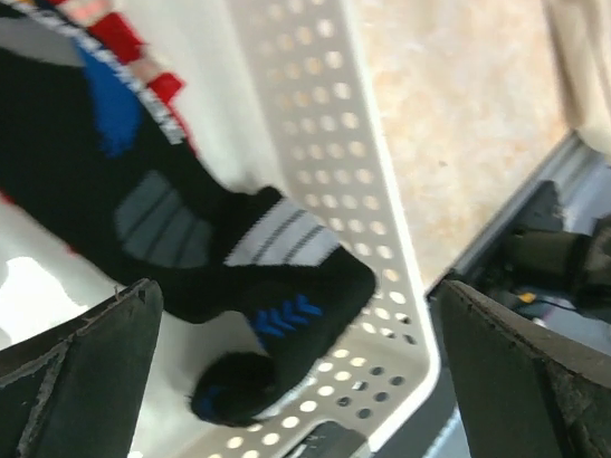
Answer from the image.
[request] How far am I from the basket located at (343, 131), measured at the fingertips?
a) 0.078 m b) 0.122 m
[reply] b
